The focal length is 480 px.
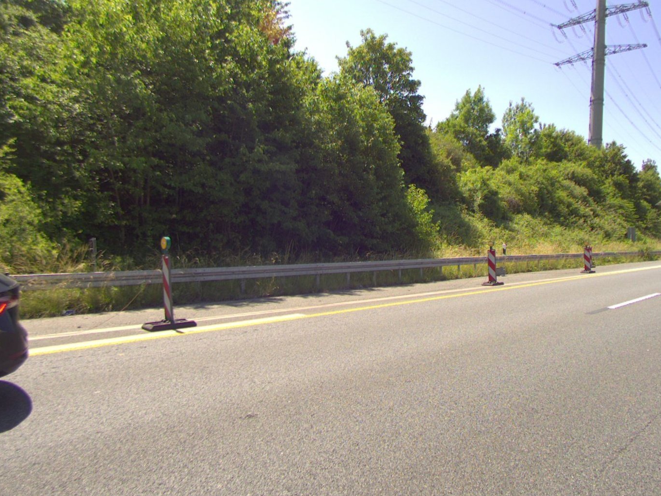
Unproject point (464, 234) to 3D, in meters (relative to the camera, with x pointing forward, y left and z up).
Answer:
(27.66, -7.73, 0.77)

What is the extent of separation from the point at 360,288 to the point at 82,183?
8.54 m

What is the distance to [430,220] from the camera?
75.3ft

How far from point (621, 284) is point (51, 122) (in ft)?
62.4

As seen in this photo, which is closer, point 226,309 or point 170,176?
point 226,309

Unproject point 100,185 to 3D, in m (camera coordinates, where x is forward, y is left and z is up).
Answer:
(16.78, 8.02, 2.11)

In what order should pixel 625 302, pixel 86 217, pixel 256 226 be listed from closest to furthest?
pixel 625 302
pixel 86 217
pixel 256 226

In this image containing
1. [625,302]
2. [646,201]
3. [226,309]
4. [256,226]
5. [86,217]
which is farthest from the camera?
[646,201]

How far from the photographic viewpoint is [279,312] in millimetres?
9718

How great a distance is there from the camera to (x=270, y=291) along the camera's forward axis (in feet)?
43.1

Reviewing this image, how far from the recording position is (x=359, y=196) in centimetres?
1925

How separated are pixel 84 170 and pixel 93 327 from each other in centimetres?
739

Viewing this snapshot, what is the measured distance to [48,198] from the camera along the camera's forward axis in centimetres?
1386

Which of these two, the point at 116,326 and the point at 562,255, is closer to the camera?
the point at 116,326

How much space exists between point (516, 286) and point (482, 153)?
110 ft

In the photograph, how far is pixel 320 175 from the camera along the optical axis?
17.6 m

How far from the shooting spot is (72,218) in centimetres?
1368

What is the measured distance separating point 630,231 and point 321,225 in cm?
3986

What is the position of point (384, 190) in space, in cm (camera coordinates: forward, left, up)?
(1999, -224, 229)

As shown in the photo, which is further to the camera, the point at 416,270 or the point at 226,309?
the point at 416,270

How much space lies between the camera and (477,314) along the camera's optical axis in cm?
960

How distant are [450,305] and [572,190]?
134 feet

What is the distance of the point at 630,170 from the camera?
60807 mm
